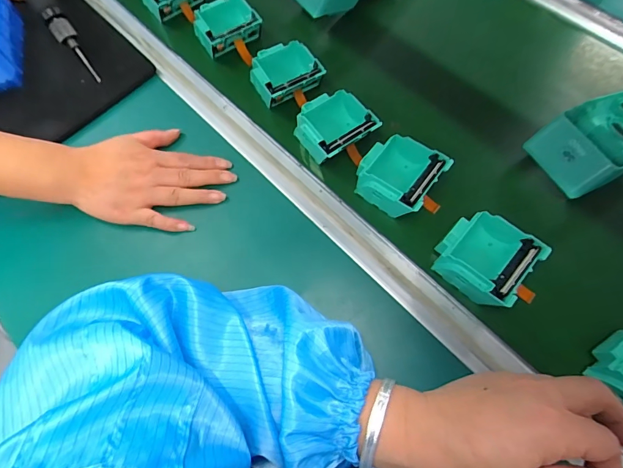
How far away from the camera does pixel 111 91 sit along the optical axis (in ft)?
1.60

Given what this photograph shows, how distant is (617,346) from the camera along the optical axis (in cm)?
32.6

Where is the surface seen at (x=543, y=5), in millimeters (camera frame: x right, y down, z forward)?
(318, -312, 527)

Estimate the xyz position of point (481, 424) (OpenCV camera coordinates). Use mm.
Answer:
(102, 114, 232)

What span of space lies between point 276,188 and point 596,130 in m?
0.35

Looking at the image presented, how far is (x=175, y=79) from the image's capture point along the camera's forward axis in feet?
1.63

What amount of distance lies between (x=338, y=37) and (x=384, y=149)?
215 mm

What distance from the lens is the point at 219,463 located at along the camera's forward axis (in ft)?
0.74

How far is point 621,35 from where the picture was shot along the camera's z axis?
50.9 centimetres

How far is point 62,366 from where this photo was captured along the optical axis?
0.793ft

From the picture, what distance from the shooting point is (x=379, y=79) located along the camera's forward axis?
1.659 feet

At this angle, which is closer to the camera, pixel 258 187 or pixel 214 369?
pixel 214 369

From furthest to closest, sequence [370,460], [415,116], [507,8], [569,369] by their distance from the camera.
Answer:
[507,8] > [415,116] > [569,369] > [370,460]

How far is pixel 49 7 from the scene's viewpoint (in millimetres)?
466

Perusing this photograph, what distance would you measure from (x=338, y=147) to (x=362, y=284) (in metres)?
0.15

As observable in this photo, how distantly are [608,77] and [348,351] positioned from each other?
481mm

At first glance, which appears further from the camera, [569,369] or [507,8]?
[507,8]

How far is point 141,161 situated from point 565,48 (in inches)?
22.26

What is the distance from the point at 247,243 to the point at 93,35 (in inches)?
14.05

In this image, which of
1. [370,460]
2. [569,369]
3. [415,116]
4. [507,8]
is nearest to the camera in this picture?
[370,460]

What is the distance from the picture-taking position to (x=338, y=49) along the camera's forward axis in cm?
52.3

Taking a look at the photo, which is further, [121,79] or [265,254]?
[121,79]

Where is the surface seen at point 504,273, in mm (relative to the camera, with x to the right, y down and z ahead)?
(178, 36, 354)
